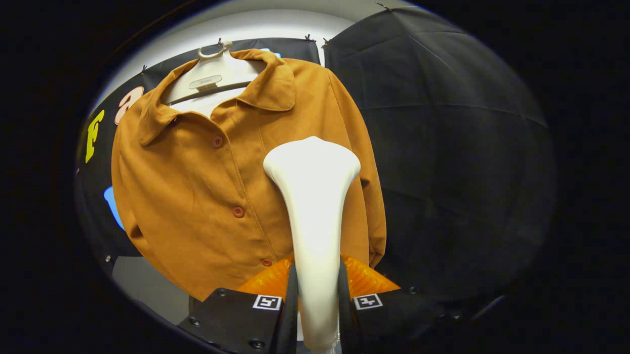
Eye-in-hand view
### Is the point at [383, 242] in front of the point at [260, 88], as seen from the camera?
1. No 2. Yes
1. No

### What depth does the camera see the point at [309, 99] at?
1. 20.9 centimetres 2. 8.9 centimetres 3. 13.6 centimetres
1. 20.9 centimetres

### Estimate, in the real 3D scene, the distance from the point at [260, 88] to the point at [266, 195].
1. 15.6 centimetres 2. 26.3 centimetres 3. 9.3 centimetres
1. 15.6 centimetres

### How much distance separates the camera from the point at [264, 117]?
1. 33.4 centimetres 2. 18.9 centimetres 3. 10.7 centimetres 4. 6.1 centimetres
2. 18.9 centimetres

